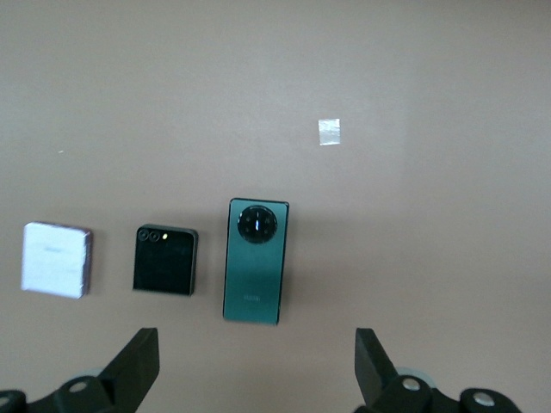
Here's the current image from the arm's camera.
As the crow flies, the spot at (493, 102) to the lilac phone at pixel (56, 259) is 56 cm.
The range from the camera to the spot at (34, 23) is 38 cm.
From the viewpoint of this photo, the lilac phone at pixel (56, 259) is 41 cm away.
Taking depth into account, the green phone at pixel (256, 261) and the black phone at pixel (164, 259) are 11 cm apart.
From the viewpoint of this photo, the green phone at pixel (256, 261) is 40 cm away.
